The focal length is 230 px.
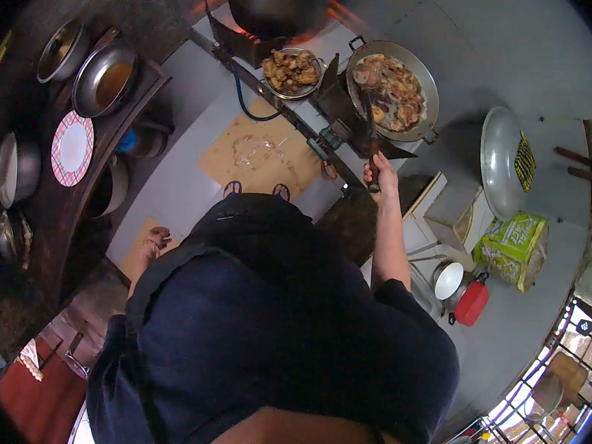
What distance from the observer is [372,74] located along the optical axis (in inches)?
27.17

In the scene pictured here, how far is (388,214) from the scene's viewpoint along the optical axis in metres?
0.44

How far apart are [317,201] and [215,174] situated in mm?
630

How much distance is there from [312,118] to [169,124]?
0.82 m

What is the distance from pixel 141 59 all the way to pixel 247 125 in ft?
2.60

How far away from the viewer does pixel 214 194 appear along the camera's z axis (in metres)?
1.27

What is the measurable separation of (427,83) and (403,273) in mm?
873

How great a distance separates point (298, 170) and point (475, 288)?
113.1 centimetres

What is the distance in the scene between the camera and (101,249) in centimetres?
122.1

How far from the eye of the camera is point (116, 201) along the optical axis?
1.04 meters

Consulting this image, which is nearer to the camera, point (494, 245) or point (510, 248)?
point (510, 248)

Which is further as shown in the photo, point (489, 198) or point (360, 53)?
point (360, 53)

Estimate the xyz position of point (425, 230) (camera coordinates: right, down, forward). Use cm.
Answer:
(49.0, 3.4, 76.0)

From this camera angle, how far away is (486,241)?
2.269 feet

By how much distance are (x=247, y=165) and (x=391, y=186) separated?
3.239 feet

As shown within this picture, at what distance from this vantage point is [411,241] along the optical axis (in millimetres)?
781

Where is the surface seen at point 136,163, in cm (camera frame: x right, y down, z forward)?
(-91.1, -33.1, 102.7)

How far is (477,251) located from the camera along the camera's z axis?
2.509 ft

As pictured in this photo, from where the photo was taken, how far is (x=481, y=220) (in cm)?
58.5

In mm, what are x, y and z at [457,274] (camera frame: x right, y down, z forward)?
(683, 224, 768)
